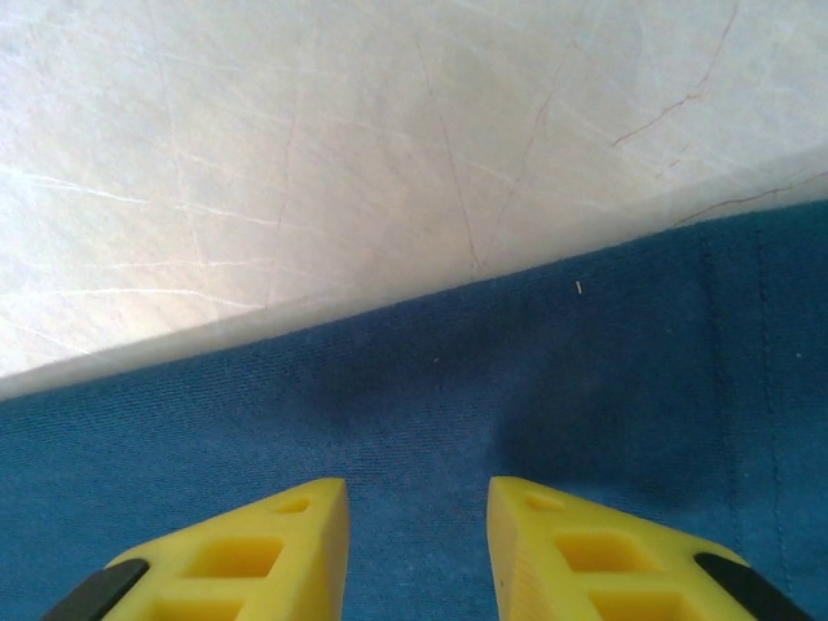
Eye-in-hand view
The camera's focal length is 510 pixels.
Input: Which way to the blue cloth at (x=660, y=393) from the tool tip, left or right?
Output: right
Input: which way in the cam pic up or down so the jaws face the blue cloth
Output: up
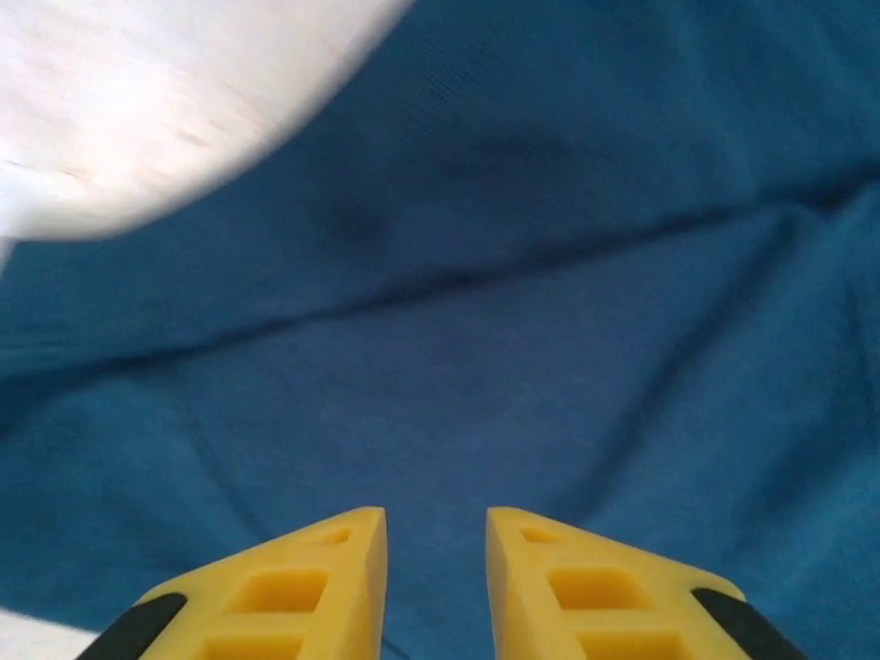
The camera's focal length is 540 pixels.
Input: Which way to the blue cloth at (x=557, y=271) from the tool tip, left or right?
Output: right
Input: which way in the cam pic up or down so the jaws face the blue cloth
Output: up
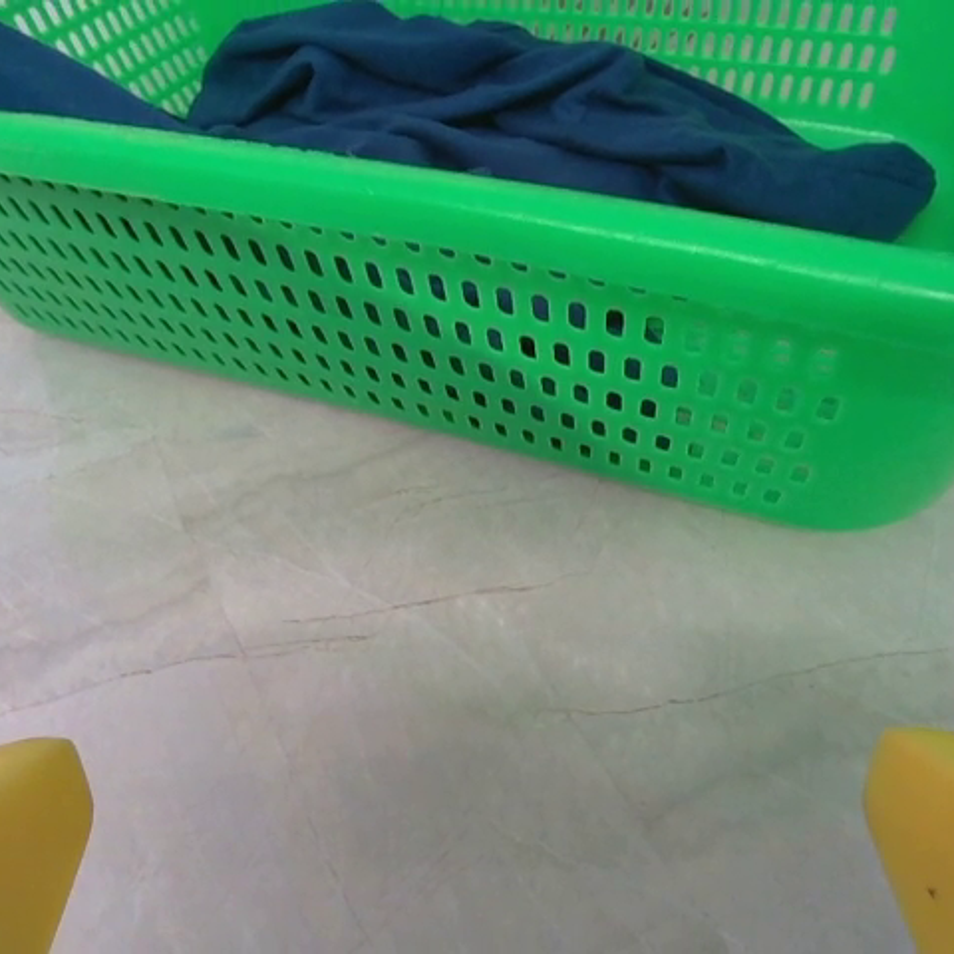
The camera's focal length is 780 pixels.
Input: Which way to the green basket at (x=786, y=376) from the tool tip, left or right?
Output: right
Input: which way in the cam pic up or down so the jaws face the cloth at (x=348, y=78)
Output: up
